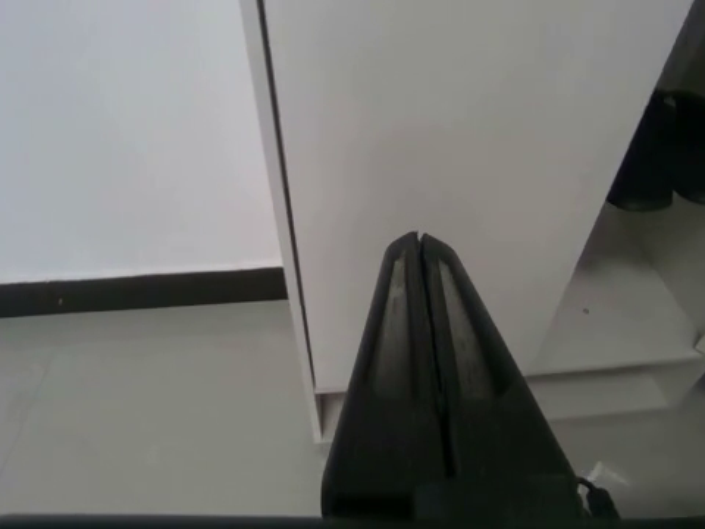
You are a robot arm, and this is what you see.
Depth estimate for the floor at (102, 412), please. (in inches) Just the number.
26.6
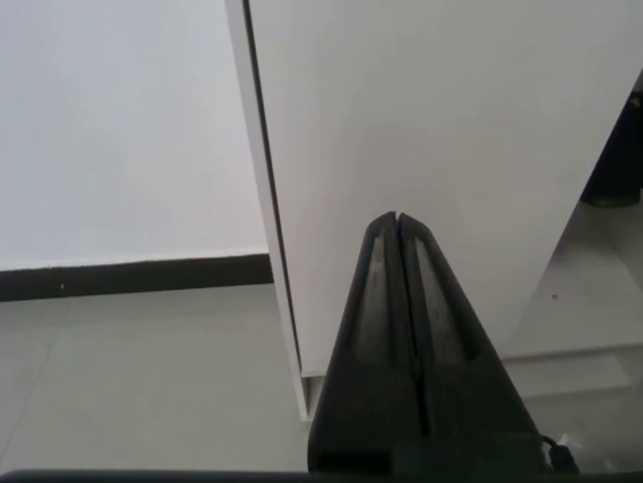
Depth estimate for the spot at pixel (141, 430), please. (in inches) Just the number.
24.6
